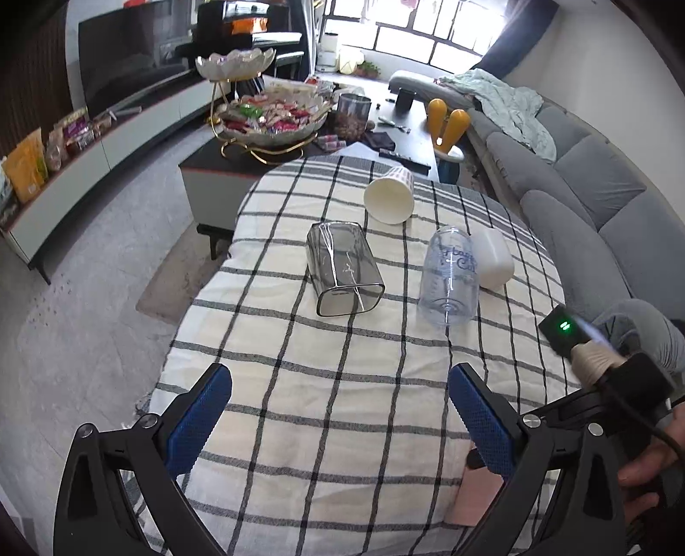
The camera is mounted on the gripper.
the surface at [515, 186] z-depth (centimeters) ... 103.2
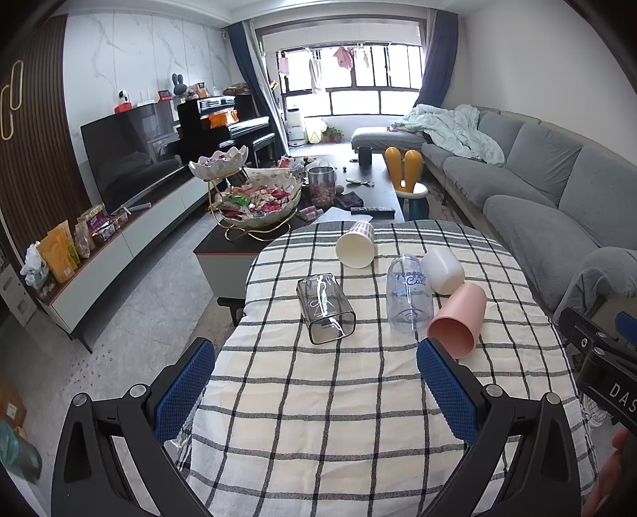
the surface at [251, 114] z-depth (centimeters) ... 292.7
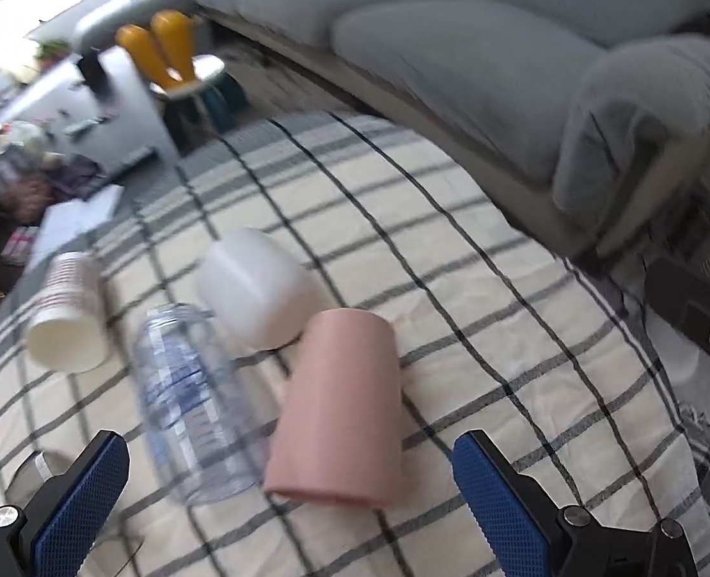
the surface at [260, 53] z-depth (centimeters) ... 167.3
